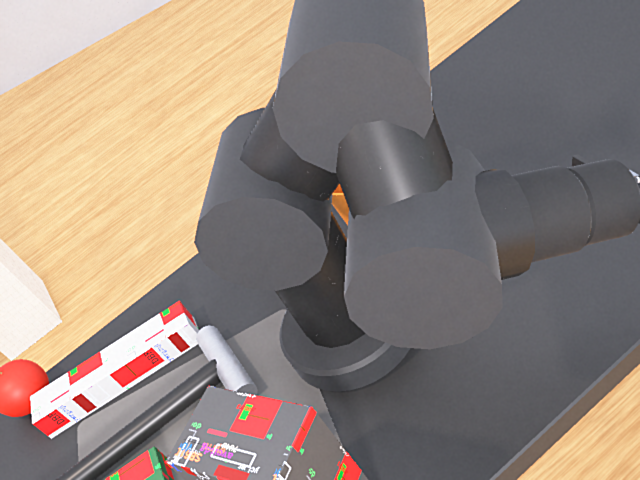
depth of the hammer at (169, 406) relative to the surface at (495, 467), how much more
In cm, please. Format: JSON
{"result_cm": 16.5}
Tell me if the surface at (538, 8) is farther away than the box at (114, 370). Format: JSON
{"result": true}
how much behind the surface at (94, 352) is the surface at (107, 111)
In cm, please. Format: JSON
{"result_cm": 210.7}
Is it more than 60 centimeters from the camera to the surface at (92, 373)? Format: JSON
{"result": true}
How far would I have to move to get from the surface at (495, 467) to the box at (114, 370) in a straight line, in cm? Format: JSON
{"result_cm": 43.5}
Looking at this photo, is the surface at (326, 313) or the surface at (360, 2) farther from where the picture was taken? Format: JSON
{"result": "surface at (326, 313)"}
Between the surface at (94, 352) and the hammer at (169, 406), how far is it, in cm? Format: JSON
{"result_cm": 19.7}
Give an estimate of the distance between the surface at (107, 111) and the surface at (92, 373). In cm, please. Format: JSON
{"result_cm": 237.5}
